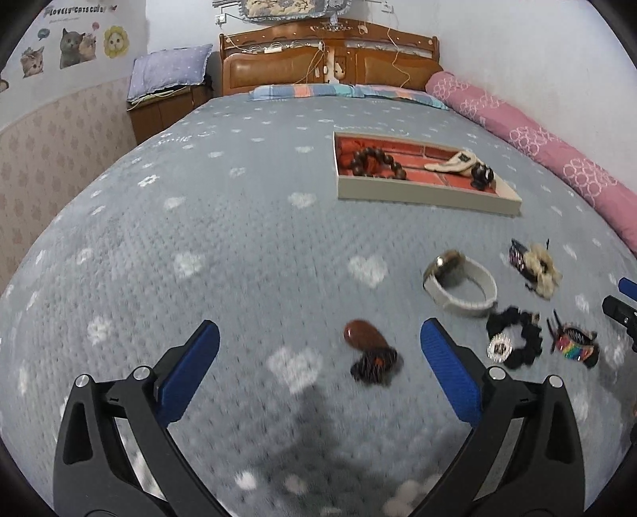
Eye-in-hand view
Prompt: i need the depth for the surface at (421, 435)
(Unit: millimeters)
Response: 119

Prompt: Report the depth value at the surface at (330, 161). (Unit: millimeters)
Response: 442

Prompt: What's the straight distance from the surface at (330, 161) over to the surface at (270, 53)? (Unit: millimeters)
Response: 1653

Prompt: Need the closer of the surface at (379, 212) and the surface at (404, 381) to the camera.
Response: surface at (404, 381)

